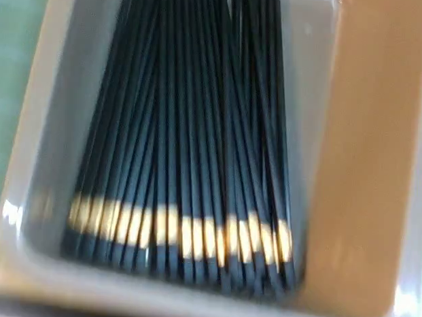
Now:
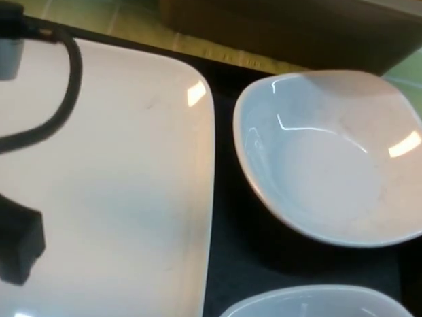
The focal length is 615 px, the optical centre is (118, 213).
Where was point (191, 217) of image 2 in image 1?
out of view
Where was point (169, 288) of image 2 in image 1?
out of view
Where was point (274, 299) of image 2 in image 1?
out of view
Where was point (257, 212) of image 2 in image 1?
out of view
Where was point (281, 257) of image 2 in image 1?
out of view
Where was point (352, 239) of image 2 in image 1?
out of view
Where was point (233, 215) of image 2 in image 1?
out of view
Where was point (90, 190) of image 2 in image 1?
out of view
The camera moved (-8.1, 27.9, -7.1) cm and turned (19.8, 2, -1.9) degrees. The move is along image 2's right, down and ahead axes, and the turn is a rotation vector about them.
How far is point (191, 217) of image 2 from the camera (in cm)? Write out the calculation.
Same point in image 1: out of view, so can't triangulate
Depth by eye ~ 36.9 cm
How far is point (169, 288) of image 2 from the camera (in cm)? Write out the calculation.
Same point in image 1: out of view, so can't triangulate
Depth by eye ~ 34.3 cm
